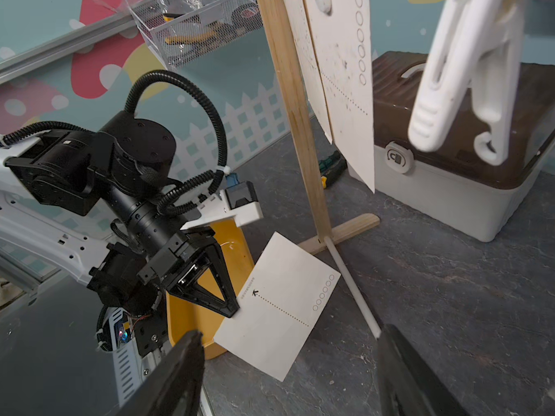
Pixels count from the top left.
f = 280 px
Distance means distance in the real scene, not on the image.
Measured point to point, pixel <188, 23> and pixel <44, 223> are 419 mm apart.
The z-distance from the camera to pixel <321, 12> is 170 mm.
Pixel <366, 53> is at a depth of 144 mm.
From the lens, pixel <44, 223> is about 448 mm away.
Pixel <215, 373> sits 463 mm from the camera.
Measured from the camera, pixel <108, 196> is 328 mm away.
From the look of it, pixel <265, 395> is 419 mm from the camera.
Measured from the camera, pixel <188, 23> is 535 mm away.
